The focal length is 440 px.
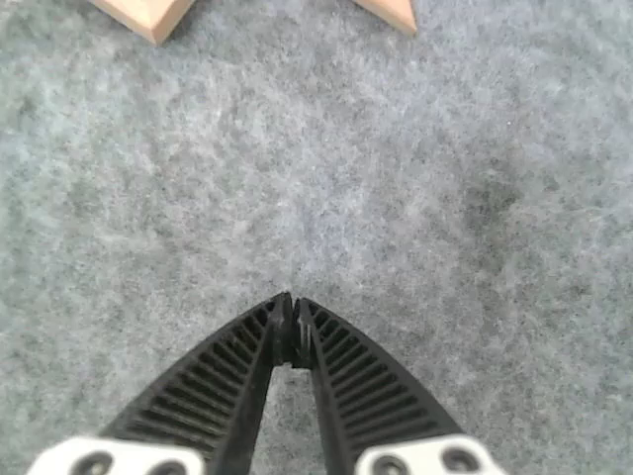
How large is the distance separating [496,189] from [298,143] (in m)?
0.067

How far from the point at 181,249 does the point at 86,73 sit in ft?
0.186

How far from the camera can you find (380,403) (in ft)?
0.289

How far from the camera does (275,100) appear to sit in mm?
136

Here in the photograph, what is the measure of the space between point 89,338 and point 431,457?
98 millimetres

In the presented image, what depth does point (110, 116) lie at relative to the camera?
128 mm

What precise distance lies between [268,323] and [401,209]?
5.7cm

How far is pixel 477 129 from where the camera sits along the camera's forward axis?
147mm

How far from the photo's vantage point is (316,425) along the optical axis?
5.25 inches

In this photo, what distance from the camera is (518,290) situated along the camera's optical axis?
146 mm

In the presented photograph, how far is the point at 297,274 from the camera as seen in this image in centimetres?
13.4

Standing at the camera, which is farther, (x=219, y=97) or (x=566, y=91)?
(x=566, y=91)

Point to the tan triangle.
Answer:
(391, 13)

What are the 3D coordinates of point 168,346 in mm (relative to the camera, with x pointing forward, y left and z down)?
(127, 45, 31)

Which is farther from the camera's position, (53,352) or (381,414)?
(53,352)

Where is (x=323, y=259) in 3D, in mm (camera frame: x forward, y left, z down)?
(136, 1, 7)

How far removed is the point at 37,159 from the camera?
124 mm

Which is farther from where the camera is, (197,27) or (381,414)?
(197,27)
